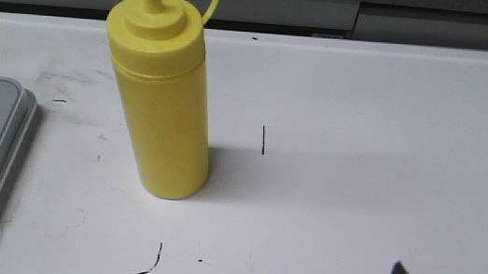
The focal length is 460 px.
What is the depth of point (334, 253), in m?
0.395
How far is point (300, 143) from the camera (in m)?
0.463
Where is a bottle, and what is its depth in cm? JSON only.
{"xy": [154, 27], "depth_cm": 27.6}
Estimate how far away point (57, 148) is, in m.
0.433
